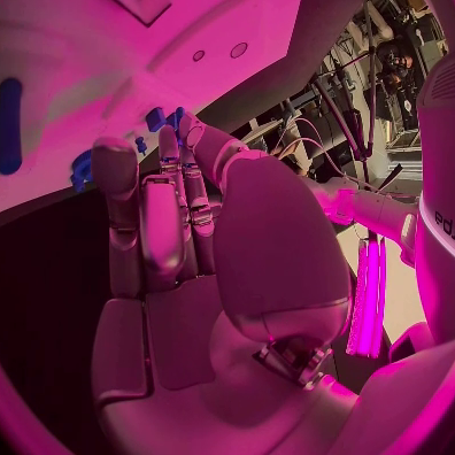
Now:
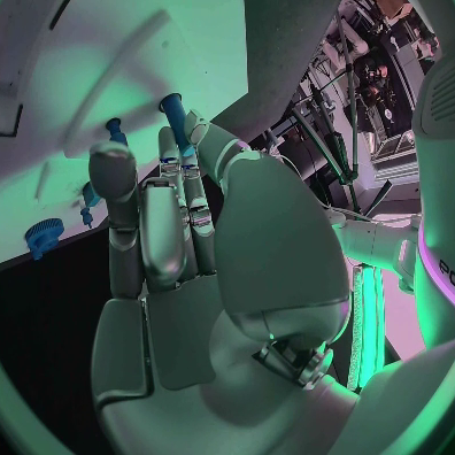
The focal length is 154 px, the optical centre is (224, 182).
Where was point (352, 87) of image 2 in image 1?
[373, 71]
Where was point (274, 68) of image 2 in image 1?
[308, 38]
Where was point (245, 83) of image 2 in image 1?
[286, 46]
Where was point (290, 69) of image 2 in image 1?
[320, 42]
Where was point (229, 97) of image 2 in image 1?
[271, 56]
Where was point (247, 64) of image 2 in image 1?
[290, 32]
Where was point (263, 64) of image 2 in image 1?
[301, 34]
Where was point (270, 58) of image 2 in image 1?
[307, 29]
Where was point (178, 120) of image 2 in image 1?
moved
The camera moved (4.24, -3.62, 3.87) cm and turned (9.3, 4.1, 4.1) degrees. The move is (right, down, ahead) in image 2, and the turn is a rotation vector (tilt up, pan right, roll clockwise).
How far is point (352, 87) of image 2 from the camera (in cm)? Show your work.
In image 1: (373, 71)
Lens distortion: too large to triangulate
Depth ~ 43.1 cm
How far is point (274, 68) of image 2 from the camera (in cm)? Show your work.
In image 1: (308, 38)
Lens distortion: too large to triangulate
Depth ~ 20.0 cm
